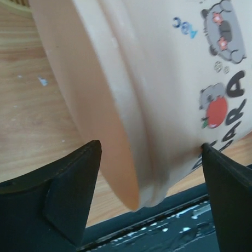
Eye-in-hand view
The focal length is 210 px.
Measured only along the gripper's pointing direction, how far away from the fingertips is the container seen at [192, 71]?

About 0.018 metres.

Camera view: the container seen at [192, 71] left or right of the gripper?

Right.

